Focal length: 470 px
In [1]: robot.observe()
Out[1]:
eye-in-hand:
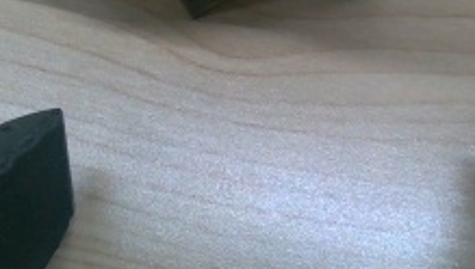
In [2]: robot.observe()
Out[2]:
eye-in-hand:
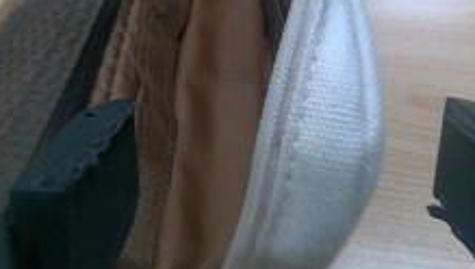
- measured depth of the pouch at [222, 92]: 7.8 inches.
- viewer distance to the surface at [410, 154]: 7.1 inches.
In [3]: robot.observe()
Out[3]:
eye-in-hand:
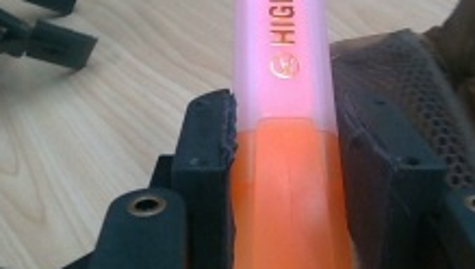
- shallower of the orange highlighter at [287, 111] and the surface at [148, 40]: The orange highlighter at [287, 111].
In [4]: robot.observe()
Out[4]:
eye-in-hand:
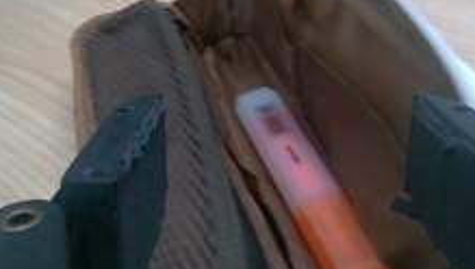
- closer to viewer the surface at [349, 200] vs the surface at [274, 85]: The surface at [349, 200].
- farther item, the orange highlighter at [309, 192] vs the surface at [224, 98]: The surface at [224, 98].
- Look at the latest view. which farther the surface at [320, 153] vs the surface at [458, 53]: The surface at [458, 53].
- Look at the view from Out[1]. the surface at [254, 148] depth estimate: 4.2 inches.
